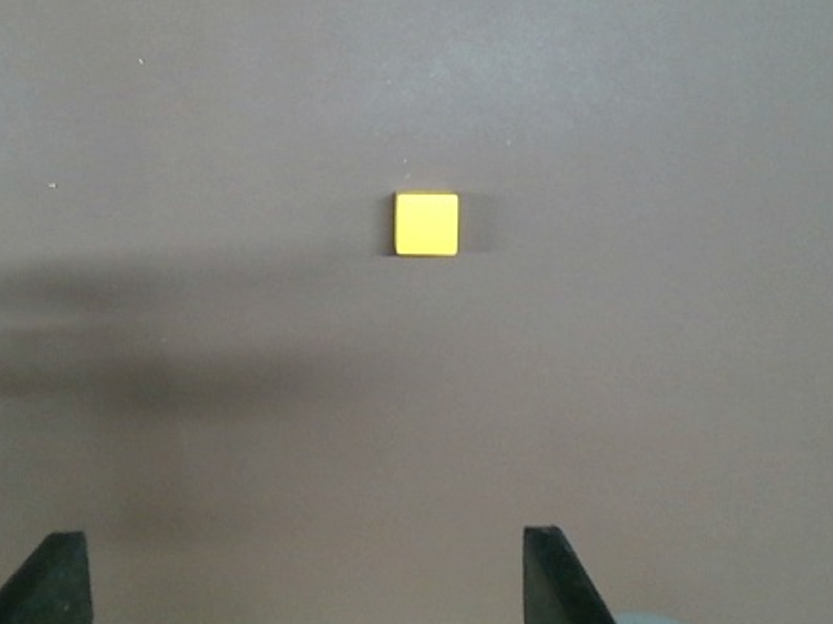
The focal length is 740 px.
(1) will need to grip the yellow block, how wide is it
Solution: 5.3 cm
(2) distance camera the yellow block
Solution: 62.4 cm
